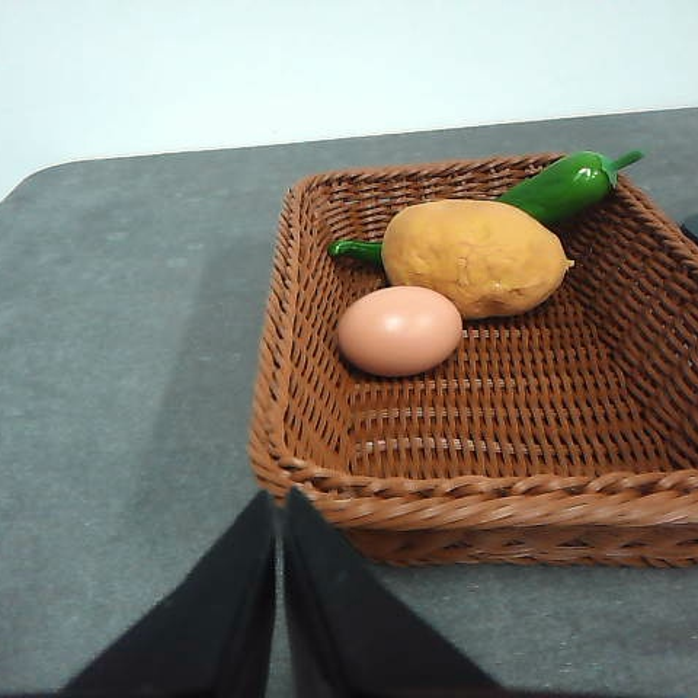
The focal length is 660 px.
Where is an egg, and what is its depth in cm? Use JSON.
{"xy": [400, 330], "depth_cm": 30.3}
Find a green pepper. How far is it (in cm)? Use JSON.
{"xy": [580, 178], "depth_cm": 36.3}
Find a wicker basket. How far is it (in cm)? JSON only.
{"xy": [570, 436], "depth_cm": 28.2}
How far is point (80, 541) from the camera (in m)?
0.272
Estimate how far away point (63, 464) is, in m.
0.313
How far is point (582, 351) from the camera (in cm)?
33.1
